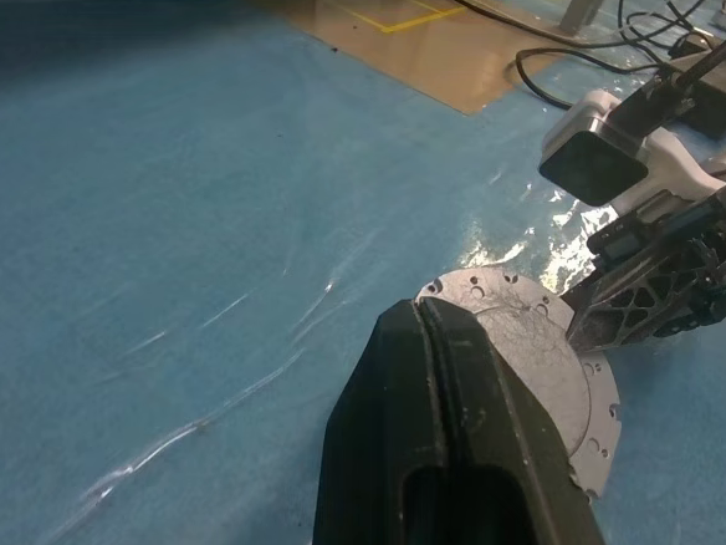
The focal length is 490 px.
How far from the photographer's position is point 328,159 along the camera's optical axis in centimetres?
33.7

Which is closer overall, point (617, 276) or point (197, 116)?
point (617, 276)

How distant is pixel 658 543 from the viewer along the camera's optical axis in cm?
19.0

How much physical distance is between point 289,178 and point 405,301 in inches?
9.11

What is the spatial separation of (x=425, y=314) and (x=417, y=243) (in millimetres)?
206

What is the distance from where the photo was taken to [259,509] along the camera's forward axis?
167 mm

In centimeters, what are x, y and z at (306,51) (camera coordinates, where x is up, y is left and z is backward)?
(21.1, 5.4, -46.7)

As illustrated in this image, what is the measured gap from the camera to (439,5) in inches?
27.49

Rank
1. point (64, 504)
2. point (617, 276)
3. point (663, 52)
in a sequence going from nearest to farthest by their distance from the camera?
point (64, 504) < point (617, 276) < point (663, 52)

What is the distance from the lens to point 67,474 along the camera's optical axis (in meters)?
0.162

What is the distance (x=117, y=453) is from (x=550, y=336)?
0.523ft

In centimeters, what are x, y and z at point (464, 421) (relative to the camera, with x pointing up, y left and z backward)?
(-1.9, -1.3, -6.3)

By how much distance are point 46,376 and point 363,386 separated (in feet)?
0.537

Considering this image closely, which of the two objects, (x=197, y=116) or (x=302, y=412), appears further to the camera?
(x=197, y=116)

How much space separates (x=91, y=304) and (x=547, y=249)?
0.263m

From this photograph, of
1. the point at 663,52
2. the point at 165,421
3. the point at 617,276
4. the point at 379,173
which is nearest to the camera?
the point at 165,421

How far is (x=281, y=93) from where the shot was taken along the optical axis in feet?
1.291

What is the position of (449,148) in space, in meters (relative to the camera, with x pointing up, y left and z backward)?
(0.098, -0.068, -0.388)

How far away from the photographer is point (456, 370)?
0.070m

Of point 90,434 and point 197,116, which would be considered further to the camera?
point 197,116

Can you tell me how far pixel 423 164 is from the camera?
0.360m

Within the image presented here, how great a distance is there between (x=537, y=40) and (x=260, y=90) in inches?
18.50

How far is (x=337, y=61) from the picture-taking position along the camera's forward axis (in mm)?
466
